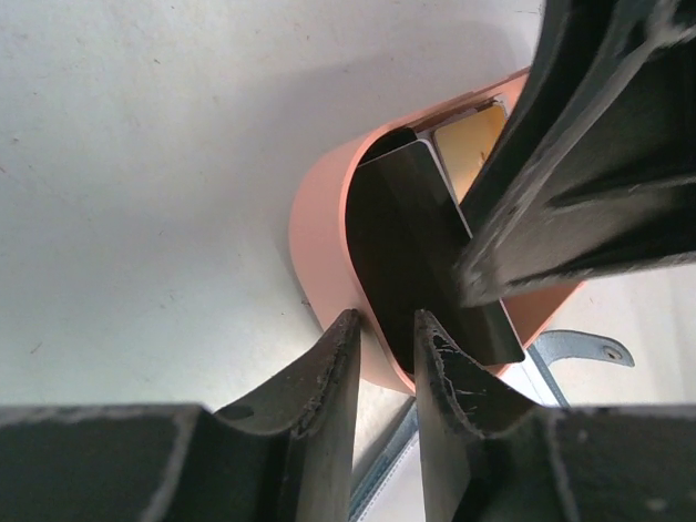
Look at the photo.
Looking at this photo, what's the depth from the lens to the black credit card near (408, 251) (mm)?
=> 160 mm from the camera.
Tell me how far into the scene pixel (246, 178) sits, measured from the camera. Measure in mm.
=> It's 171 mm away.
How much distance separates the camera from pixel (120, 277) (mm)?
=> Approximately 148 mm.
